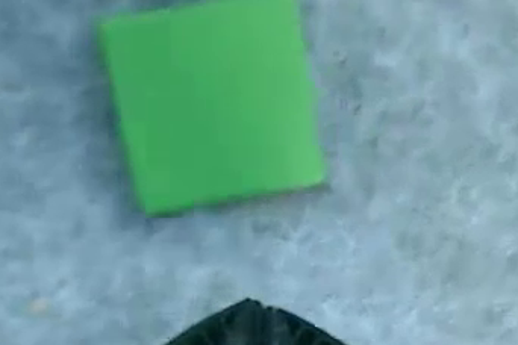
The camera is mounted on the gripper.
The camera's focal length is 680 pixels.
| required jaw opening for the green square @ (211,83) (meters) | 0.035 |
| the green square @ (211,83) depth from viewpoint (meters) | 0.121 |
